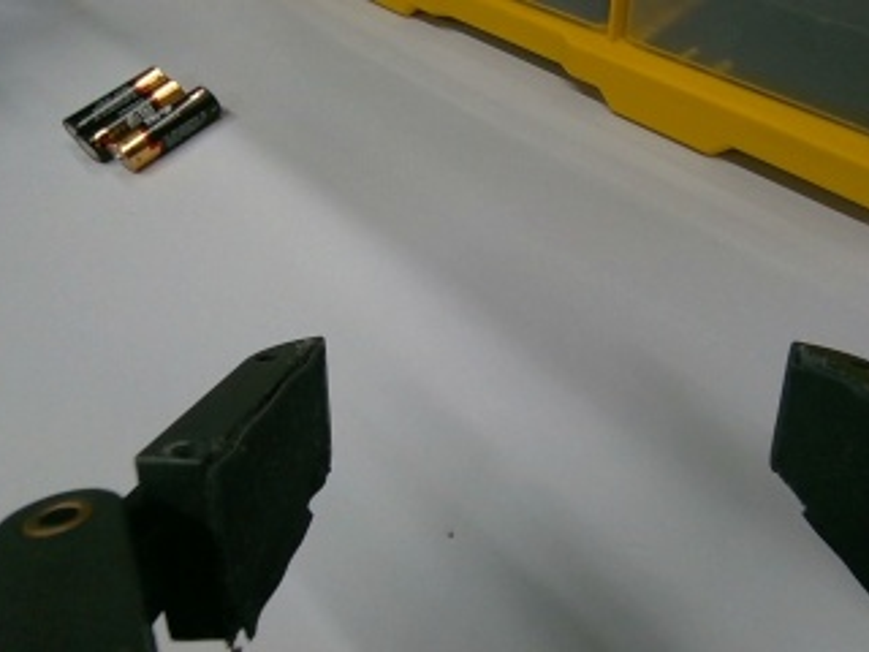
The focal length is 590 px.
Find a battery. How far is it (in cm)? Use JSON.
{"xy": [196, 112], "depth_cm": 26.5}
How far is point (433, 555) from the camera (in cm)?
14.8
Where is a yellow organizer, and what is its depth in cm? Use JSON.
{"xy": [859, 88], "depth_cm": 19.5}
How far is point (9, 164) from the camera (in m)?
0.265
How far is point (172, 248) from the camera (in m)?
0.224
